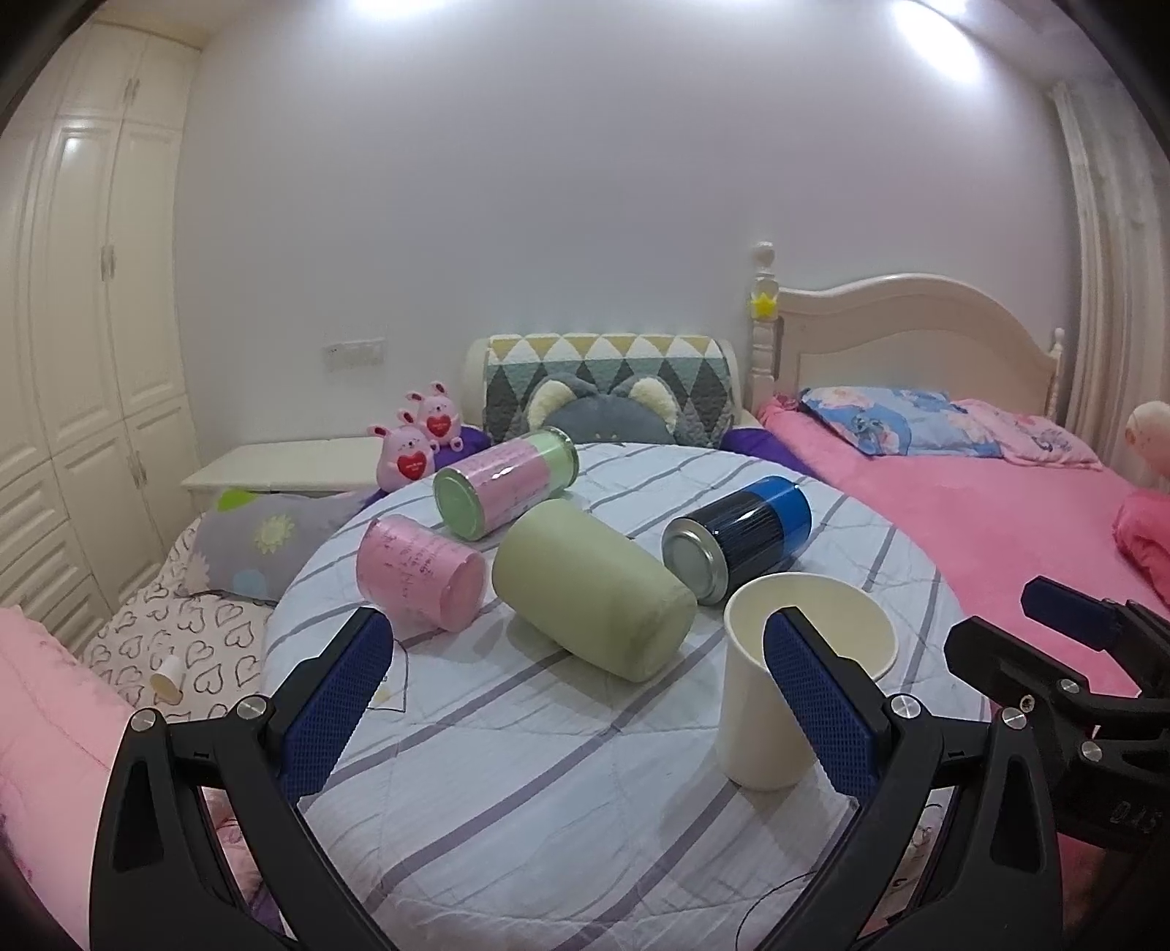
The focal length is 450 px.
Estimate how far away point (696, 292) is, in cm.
121.3
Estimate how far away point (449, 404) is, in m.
1.02
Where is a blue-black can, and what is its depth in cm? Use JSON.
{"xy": [739, 538], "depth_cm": 28.1}
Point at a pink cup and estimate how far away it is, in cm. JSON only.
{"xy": [421, 582], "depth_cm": 25.2}
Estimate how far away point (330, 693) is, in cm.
7.5
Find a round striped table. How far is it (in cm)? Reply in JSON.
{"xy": [549, 805], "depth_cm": 16.1}
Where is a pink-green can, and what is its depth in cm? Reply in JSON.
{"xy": [505, 483], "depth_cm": 37.6}
